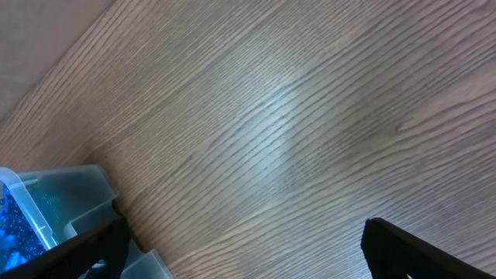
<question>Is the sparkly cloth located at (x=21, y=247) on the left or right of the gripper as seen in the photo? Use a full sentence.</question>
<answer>With respect to the fingers, the sparkly cloth is located on the left.</answer>
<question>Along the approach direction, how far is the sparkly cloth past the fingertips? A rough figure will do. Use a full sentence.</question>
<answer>The approach depth from the fingertips to the sparkly cloth is about 15 centimetres.</answer>
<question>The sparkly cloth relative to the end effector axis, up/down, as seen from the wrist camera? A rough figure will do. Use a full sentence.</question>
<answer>According to the wrist camera, the sparkly cloth sits relative to the claw's center line at 18 centimetres down.</answer>
